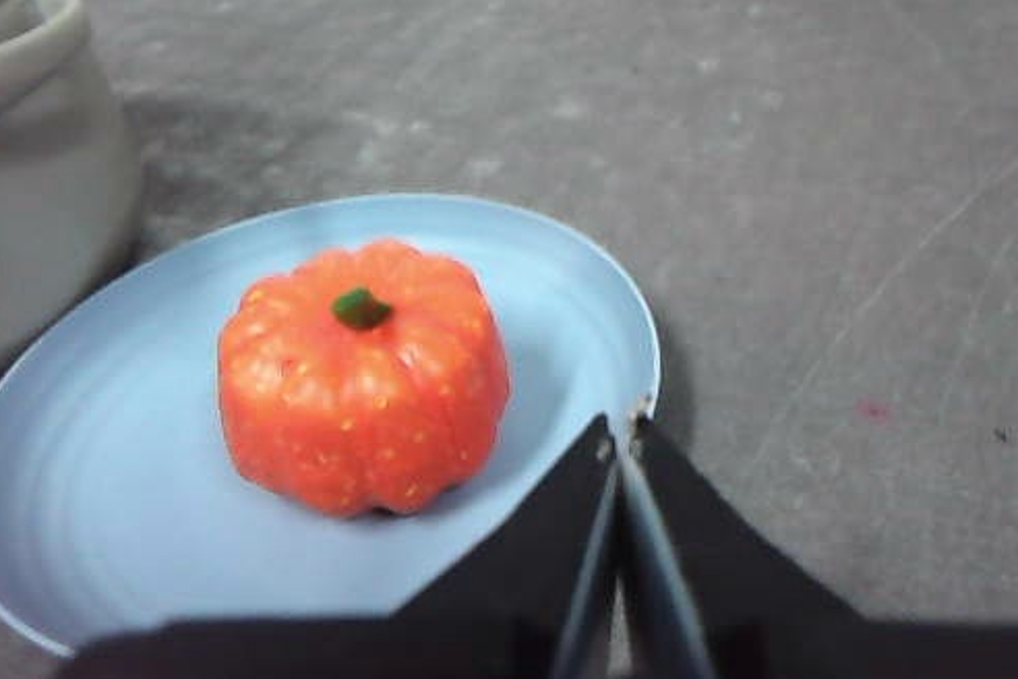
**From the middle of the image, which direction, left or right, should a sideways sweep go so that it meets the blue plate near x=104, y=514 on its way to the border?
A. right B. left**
B. left

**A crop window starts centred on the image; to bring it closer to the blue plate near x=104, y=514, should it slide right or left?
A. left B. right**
A. left

